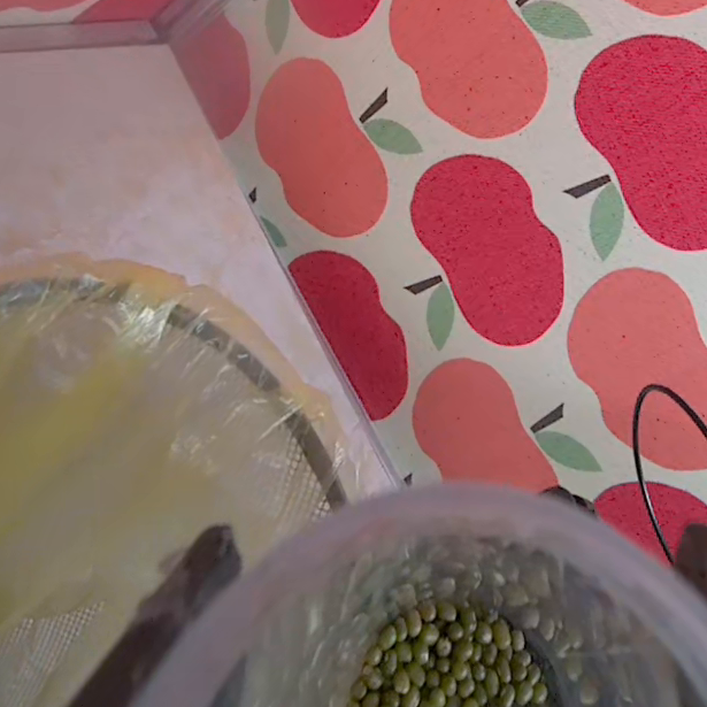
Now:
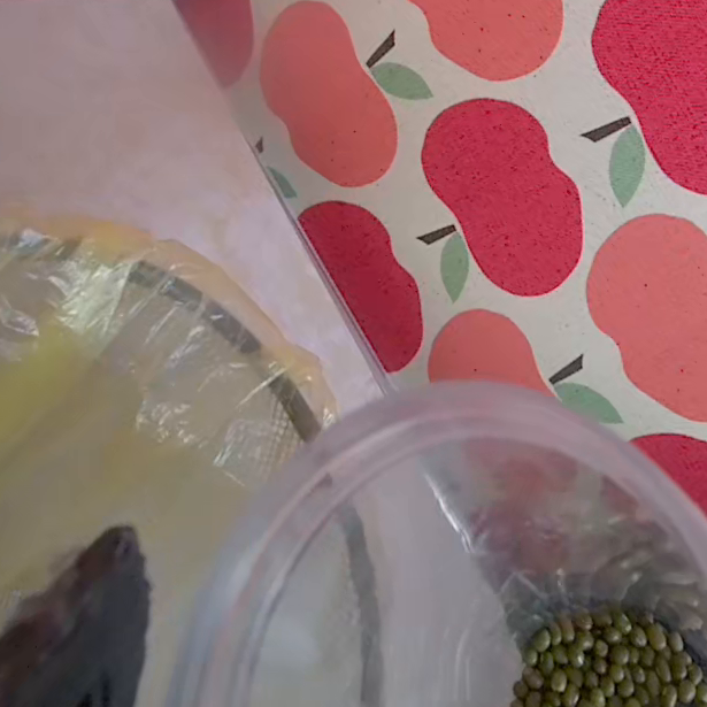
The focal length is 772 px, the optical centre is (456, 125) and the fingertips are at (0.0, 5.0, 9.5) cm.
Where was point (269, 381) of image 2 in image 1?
[286, 416]
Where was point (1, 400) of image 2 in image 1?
[50, 430]
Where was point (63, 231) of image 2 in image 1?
[115, 276]
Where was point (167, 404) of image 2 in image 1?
[197, 435]
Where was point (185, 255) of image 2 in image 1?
[215, 300]
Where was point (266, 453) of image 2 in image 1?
[281, 484]
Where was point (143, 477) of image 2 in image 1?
[171, 502]
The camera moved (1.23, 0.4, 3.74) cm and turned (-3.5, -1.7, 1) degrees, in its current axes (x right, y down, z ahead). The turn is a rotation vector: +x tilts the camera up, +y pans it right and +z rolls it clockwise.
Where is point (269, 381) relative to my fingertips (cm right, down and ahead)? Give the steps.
In image 1: (286, 416)
Lens distortion: small
With the camera's turn undone = (286, 416) rotated by (3.5, 1.7, -1) degrees = (318, 364)
Disparity in x = 318 - 269 = 49 px
Pixels from centre = 318 - 456 = -138 px
Depth = (focal length * move right - pixels from centre * move ahead) / disparity = (772 * 1.23 - (-138) * 3.74) / 49 = (949.56 - (-516.12)) / 49 = 1465.68 / 49 = 29.9 cm
Right of the camera ~ -7.3 cm
Down from the camera ~ 9.3 cm
Offset = (right, down, depth) - fingertips = (-7.3, 9.3, 29.9) - (0.0, 5.0, 9.5) = (-7.3, 4.3, 20.4) cm
Is that point where the fingertips would close? no
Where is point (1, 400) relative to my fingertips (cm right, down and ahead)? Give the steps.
In image 1: (50, 430)
Lens distortion: small
With the camera's turn undone = (50, 430) rotated by (3.5, 1.7, -1) degrees = (92, 379)
Disparity in x = 92 - 1 = 91 px
Pixels from centre = 92 - 456 = -364 px
Depth = (focal length * move right - pixels from centre * move ahead) / disparity = (772 * 1.23 - (-364) * 3.74) / 91 = (949.56 - (-1361.36)) / 91 = 2310.92 / 91 = 25.4 cm
Right of the camera ~ -15.0 cm
Down from the camera ~ 8.5 cm
Offset = (right, down, depth) - fingertips = (-15.0, 8.5, 25.4) - (0.0, 5.0, 9.5) = (-15.0, 3.5, 15.9) cm
Is that point where the fingertips would close? no
